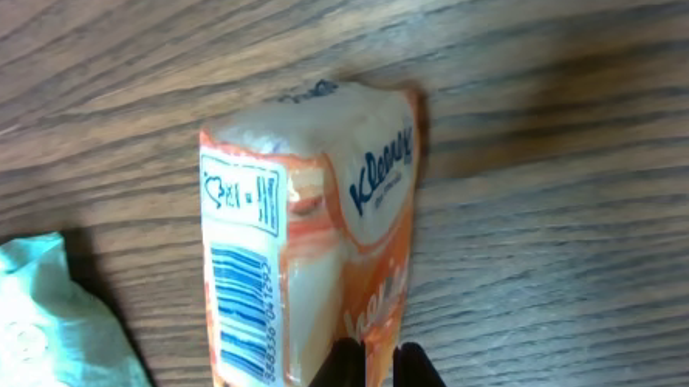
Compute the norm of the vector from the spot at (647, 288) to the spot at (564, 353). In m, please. 0.028 meters
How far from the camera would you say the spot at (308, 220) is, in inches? 3.2 inches
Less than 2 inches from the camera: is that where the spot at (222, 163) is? no
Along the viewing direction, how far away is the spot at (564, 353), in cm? 12.9 centimeters
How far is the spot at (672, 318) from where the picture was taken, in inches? 4.6 inches
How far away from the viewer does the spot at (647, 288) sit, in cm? 11.6 centimeters
